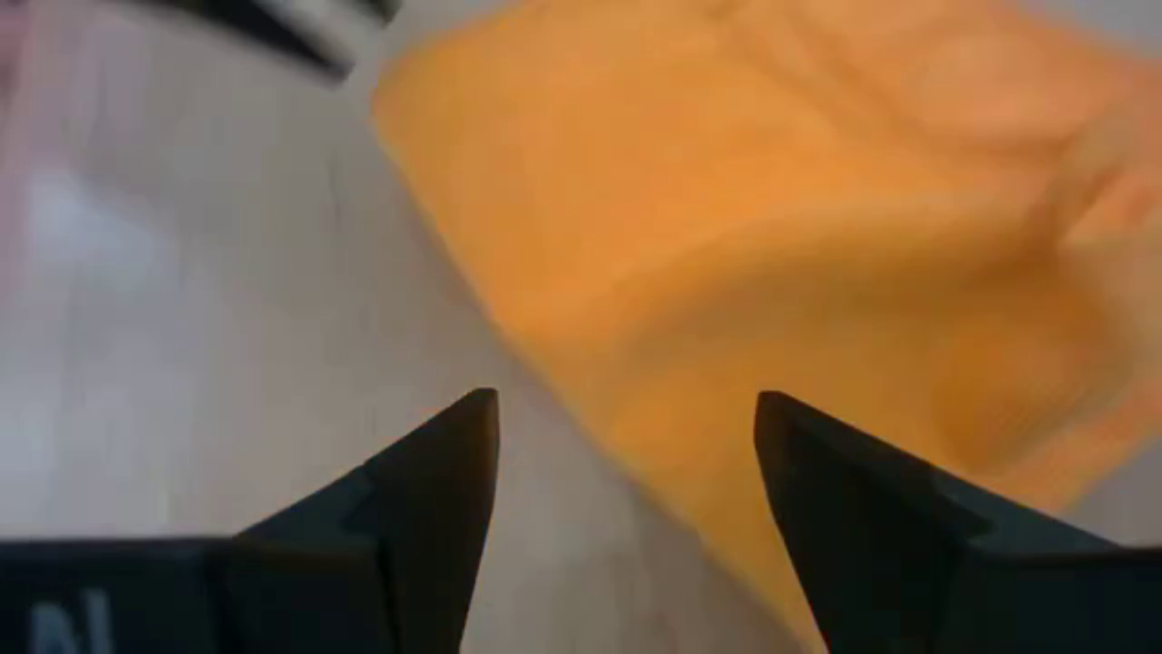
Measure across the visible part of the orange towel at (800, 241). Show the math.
Real span ≈ 19.0 cm
Edges: (554, 388), (1117, 52)
Apparent span = √((1117 − 554)² + (388 − 52)²) = 656 px
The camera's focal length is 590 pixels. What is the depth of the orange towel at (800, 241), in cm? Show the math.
Depth = focal length × real span ÷ apparent span = 590 × 19.0 ÷ 656 = 17.1 cm
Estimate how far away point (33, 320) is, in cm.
23.7
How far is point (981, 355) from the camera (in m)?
0.148
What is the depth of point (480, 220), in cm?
19.7
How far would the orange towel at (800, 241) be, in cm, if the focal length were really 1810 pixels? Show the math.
Depth = focal length × real span ÷ apparent span = 1810 × 19.0 ÷ 656 = 52.4 cm
